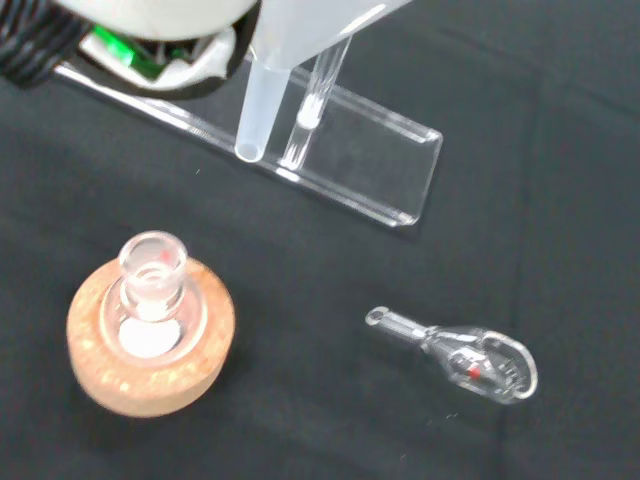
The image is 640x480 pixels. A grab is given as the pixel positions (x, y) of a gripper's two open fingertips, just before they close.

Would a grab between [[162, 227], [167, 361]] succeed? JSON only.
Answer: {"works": true}

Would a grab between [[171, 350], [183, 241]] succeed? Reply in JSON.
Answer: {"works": true}

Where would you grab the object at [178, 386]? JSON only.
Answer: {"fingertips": [[83, 257], [213, 262]]}

